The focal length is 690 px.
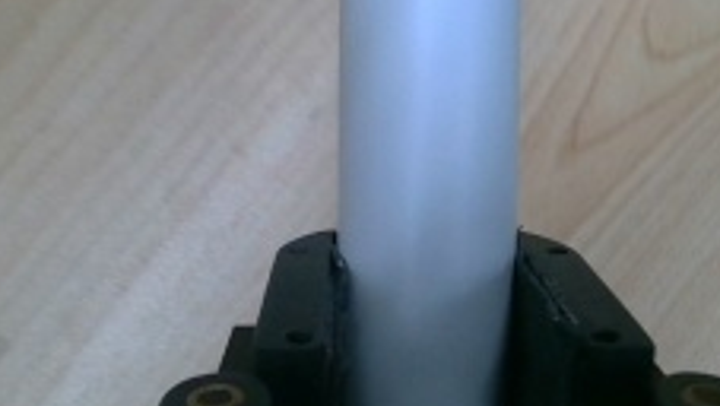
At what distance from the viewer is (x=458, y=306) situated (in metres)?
0.090

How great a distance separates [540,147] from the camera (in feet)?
0.505

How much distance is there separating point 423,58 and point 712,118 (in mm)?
97

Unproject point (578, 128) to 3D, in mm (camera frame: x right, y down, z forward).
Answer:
(48, -16, 155)

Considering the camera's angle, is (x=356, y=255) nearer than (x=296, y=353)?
No

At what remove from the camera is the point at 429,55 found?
0.090 metres

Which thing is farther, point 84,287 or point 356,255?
point 84,287

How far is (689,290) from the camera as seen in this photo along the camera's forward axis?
0.498 feet

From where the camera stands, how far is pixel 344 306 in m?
0.094

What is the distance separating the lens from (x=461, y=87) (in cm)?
9.0

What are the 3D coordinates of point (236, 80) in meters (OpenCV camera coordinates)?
(-0.027, -0.027, 0.153)

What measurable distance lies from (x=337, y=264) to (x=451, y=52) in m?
0.033

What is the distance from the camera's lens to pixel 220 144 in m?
0.152

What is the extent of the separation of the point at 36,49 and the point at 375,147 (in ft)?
0.323

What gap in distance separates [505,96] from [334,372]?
0.043 metres

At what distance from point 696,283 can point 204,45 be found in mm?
121

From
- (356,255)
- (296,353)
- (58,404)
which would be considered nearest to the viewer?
(296,353)

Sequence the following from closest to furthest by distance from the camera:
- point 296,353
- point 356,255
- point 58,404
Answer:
point 296,353
point 356,255
point 58,404

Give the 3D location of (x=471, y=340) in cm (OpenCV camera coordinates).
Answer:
(1.5, 1.8, 9.1)

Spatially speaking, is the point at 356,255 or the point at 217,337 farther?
the point at 217,337

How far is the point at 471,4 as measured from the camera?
0.090 meters

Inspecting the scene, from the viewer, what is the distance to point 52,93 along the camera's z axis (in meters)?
0.151

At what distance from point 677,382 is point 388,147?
0.044 metres
